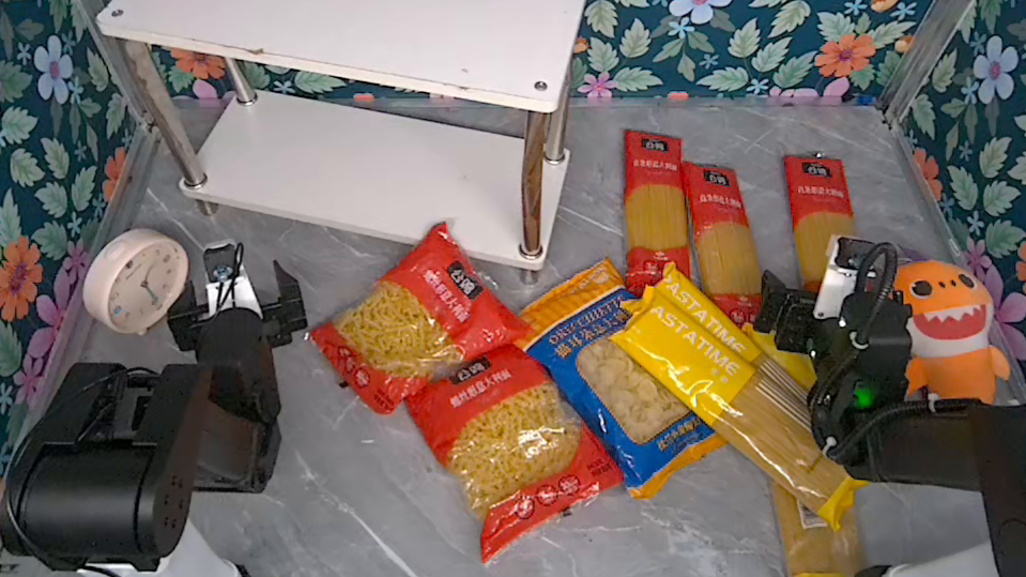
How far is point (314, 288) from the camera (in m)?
1.029
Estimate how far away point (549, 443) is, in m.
0.851
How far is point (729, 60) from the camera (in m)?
1.216
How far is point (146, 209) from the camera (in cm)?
111.8
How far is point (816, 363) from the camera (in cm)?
80.9
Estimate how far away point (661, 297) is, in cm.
94.3
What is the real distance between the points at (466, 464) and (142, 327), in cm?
43.9
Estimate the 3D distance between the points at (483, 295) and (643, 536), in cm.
31.6
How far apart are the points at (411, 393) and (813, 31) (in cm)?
78.0
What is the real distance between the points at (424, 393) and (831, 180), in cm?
64.8
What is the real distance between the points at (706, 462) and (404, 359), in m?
0.360
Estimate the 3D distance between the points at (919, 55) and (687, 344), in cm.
62.0
